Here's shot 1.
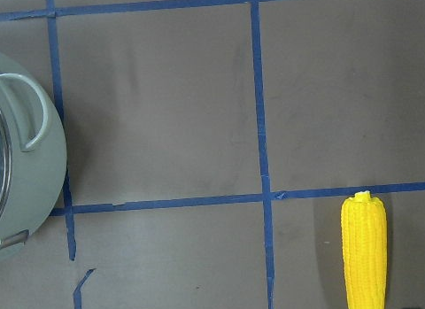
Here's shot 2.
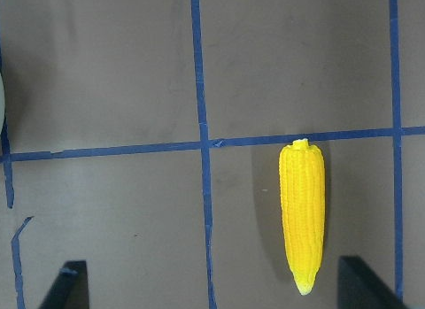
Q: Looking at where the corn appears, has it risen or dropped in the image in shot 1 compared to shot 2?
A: dropped
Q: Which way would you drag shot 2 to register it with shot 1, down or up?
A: down
